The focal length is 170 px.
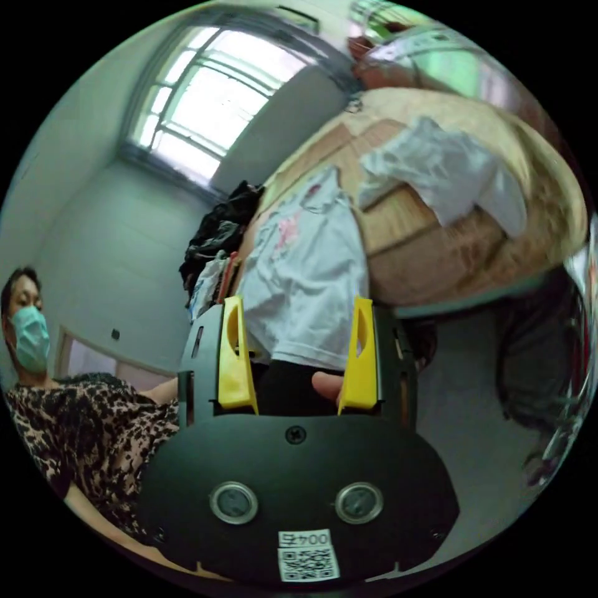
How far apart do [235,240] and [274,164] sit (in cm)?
167.6

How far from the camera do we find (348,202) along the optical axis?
393mm

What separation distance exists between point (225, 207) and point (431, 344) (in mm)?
1663

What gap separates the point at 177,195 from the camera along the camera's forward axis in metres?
2.117

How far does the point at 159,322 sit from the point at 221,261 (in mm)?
1672

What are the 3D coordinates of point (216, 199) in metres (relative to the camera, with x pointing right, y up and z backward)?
(-1.436, 1.766, -2.415)

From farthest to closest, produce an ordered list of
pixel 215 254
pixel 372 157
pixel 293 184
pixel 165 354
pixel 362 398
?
1. pixel 165 354
2. pixel 215 254
3. pixel 293 184
4. pixel 372 157
5. pixel 362 398

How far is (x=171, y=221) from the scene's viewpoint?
6.661 ft

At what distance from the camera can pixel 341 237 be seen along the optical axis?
35.9 cm

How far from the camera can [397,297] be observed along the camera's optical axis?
0.323 meters

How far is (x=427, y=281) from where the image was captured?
0.257m

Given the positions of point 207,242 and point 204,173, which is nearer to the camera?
point 207,242

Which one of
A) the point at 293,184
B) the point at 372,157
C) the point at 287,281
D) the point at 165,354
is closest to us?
the point at 372,157

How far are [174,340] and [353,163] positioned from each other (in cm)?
245.7

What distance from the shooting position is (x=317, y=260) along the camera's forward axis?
391 mm

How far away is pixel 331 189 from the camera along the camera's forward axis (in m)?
0.470

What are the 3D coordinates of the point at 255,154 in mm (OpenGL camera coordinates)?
(-640, 2042, -1816)

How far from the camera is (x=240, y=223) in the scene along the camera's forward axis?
4.072 ft

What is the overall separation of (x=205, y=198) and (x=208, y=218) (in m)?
1.845

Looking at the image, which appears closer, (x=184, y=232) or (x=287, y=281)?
(x=287, y=281)

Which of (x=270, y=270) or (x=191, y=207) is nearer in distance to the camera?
(x=270, y=270)

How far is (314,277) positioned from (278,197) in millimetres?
837

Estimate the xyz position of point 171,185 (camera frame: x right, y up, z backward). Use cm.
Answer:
(-221.7, 201.8, -204.3)
